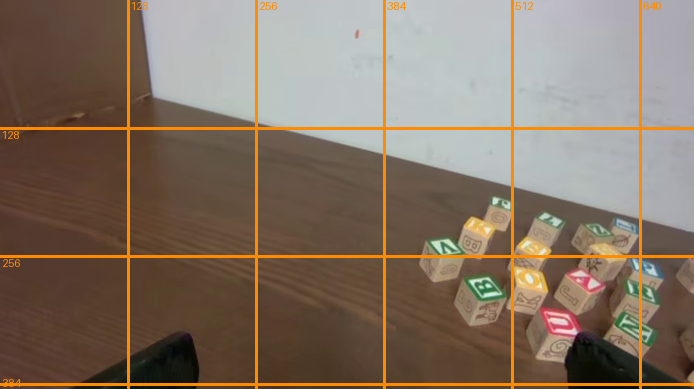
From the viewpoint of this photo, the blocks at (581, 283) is 0.37 metres away.
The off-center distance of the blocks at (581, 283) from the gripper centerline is 0.19 metres right.
